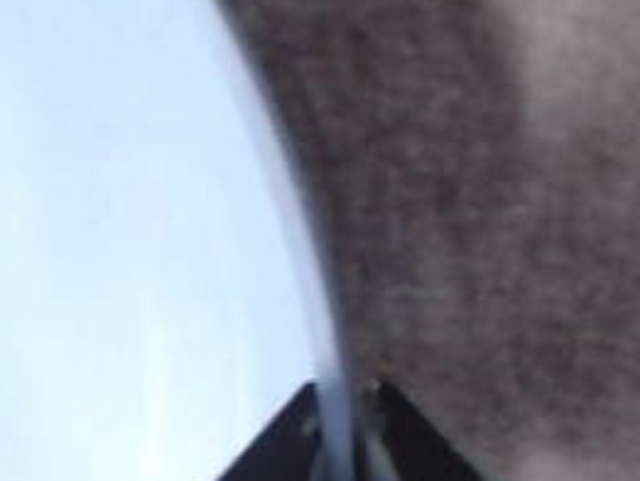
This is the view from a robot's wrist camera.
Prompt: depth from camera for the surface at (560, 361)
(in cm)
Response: approx. 13.6 cm

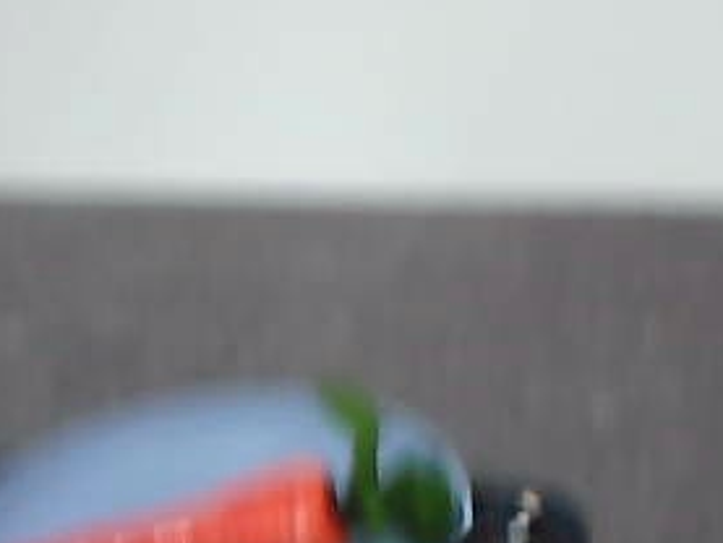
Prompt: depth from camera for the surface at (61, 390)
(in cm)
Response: approx. 62.6 cm

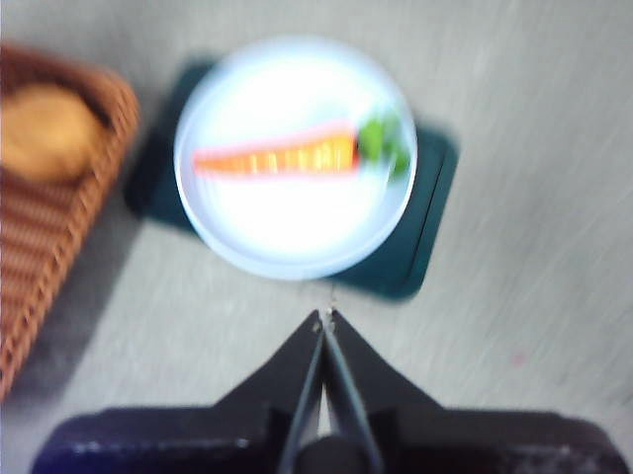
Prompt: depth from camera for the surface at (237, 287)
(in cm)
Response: approx. 37.6 cm

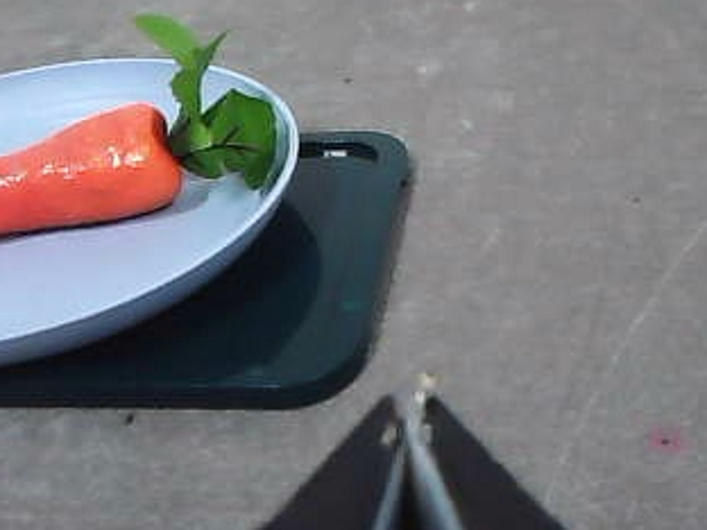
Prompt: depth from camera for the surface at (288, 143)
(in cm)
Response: approx. 38.1 cm

